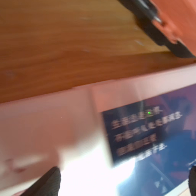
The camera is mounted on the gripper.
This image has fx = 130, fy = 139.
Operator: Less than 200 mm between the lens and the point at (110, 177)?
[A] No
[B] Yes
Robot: B
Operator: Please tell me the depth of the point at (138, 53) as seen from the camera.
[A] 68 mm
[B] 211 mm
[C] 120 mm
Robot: C
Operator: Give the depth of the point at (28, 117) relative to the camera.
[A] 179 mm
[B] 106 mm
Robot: B
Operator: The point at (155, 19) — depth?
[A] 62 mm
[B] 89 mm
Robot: B
